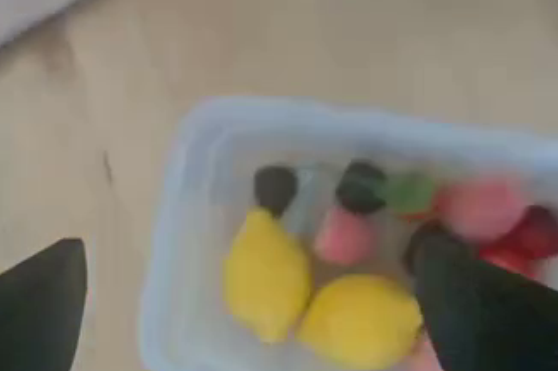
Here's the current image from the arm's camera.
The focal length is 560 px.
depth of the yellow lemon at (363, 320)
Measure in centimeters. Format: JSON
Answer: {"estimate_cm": 22.4}
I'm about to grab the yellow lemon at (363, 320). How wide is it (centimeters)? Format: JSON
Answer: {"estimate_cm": 4.2}
